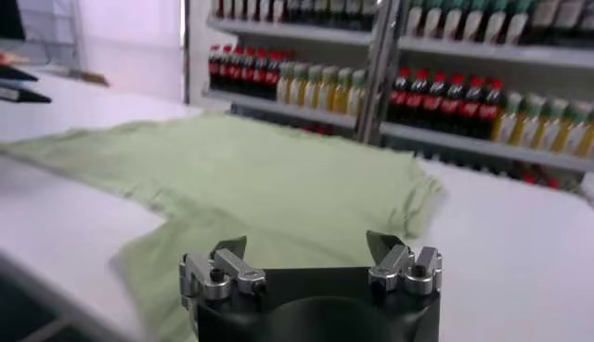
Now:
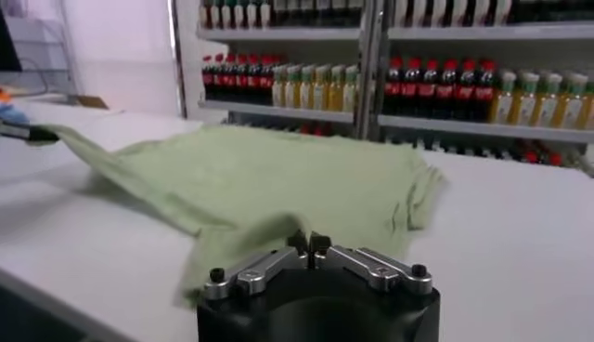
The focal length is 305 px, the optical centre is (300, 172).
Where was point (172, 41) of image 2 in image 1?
[182, 27]
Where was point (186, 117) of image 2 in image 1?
[187, 104]
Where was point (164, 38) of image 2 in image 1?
[174, 24]
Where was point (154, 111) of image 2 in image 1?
[156, 95]
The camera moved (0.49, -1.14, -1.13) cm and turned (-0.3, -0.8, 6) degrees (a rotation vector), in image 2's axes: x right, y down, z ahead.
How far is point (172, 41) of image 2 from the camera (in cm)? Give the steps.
Match in image 1: (182, 27)
Lens distortion: small
Corrected for the turn = (182, 27) rotated by (0.3, 0.8, -6) degrees = (172, 39)
Parallax in y = 39 - 41 = -2 px, too small to triangulate
Depth: about 228.5 cm
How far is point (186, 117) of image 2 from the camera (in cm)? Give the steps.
Match in image 1: (187, 104)
Lens distortion: small
Corrected for the turn = (187, 104) rotated by (0.3, 0.8, -6) degrees = (185, 115)
Parallax in y = 115 - 117 = -2 px, too small to triangulate
Depth: about 250.9 cm
